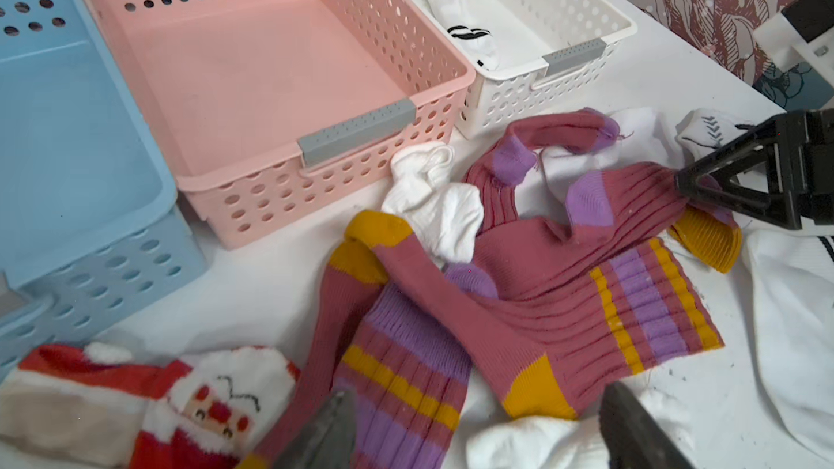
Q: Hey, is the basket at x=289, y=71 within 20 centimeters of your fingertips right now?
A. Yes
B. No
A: B
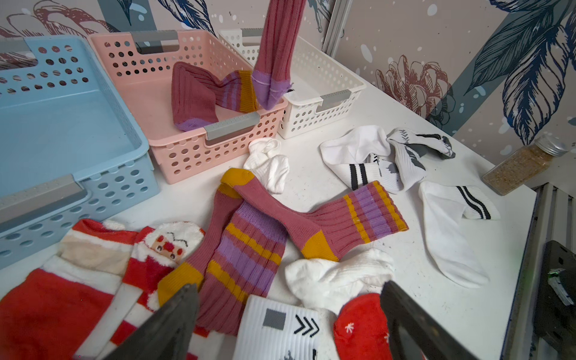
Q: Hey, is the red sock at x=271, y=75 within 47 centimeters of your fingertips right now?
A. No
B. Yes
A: B
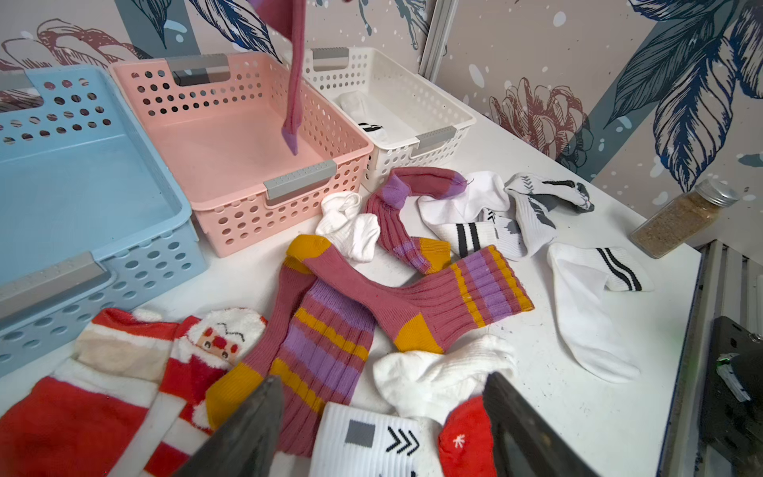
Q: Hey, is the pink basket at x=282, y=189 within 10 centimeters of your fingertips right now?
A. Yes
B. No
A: B
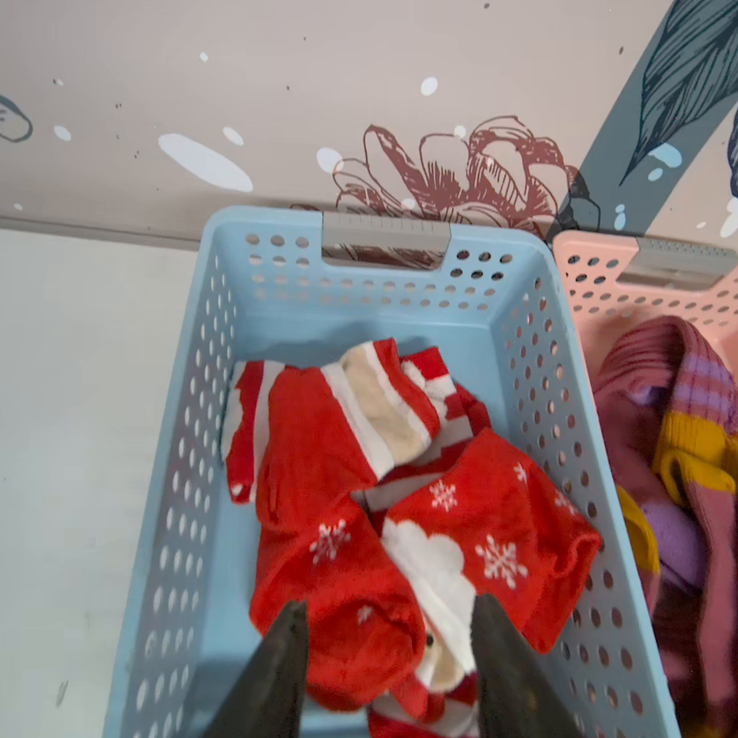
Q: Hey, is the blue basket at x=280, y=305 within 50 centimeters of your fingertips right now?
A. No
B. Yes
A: B
